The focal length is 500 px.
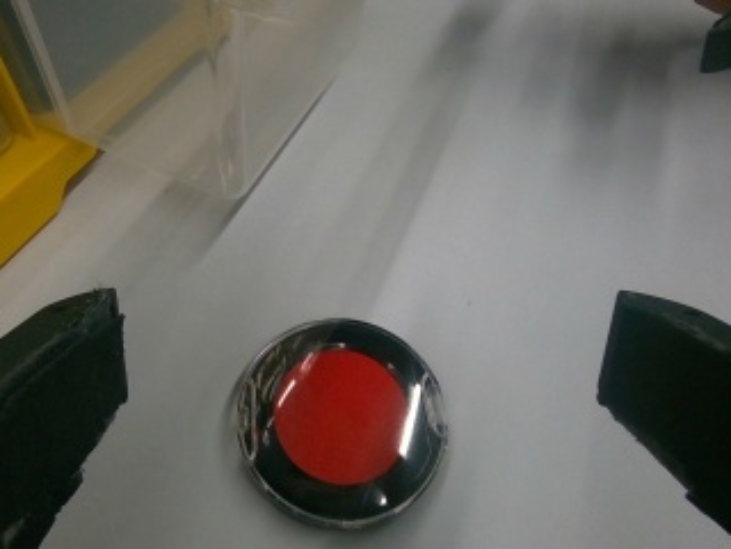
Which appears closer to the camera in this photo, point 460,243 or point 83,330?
point 83,330

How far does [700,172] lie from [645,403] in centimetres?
21.3

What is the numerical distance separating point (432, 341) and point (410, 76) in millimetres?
164

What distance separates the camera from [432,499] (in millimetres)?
144

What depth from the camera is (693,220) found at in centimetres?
22.9

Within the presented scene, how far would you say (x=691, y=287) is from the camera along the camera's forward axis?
206mm

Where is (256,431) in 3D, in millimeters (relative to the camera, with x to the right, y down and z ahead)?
(-31, 45, 140)

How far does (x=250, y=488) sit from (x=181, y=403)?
3.3 centimetres

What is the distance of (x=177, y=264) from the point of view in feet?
0.58

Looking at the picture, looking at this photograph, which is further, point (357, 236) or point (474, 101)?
point (474, 101)

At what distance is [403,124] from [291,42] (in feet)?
0.27

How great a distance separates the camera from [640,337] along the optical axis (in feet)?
0.27

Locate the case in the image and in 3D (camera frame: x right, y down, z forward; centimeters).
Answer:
[341, 419], at (-0.7, 4.3, 14.6)

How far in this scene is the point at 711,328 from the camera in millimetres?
77

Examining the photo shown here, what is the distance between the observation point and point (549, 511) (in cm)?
14.7

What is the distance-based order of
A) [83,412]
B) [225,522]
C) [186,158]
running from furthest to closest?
1. [186,158]
2. [225,522]
3. [83,412]

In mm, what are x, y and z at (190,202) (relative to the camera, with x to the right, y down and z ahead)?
(-71, -29, 195)

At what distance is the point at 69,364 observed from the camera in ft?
0.21
